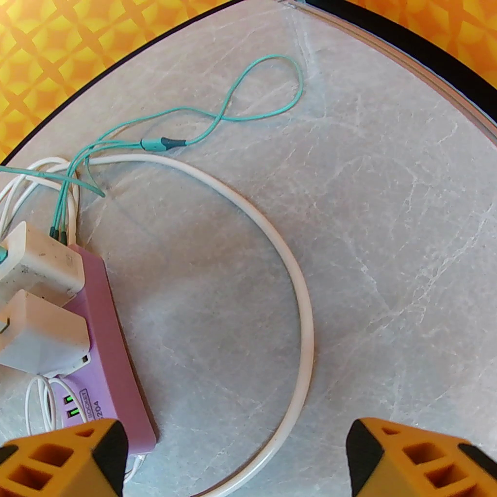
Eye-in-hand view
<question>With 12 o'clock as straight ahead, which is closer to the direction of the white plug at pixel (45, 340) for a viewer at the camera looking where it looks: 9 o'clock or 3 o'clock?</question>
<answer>9 o'clock.</answer>
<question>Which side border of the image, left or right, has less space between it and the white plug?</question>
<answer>Left.</answer>
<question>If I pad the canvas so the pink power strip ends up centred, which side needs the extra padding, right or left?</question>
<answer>Left.</answer>
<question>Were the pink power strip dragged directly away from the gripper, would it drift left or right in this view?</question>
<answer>Left.</answer>
